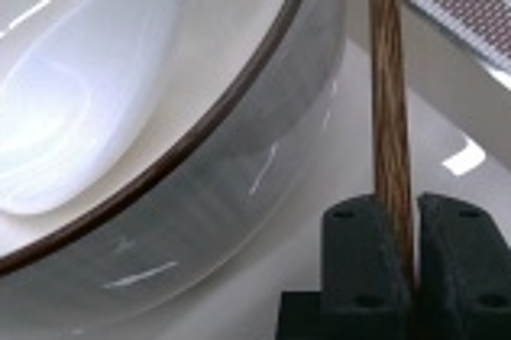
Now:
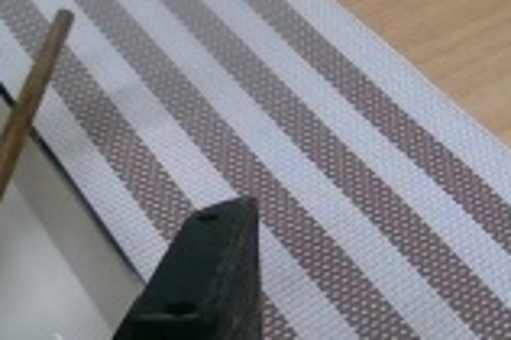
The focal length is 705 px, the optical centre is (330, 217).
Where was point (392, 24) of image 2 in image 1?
out of view
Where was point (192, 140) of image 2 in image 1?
out of view
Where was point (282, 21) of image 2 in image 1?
out of view
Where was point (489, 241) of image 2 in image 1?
out of view
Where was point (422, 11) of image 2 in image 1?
out of view
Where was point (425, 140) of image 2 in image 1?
out of view
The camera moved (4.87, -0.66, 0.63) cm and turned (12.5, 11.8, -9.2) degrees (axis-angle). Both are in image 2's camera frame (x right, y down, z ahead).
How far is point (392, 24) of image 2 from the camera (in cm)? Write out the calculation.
Same point in image 1: out of view, so can't triangulate
Depth ≈ 23.0 cm
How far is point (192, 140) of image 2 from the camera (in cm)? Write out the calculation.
Same point in image 1: out of view, so can't triangulate
Depth ≈ 19.4 cm
